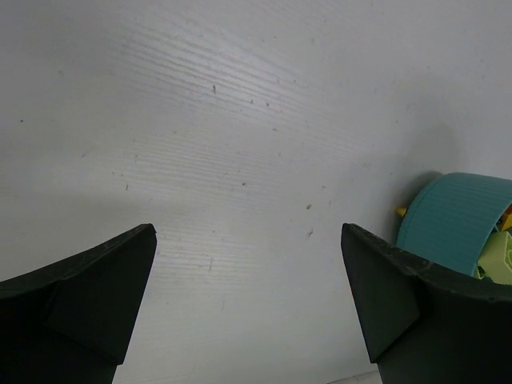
With respect to the gripper tips, the lateral displacement of the round teal dish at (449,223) is 18.2 centimetres to the right.
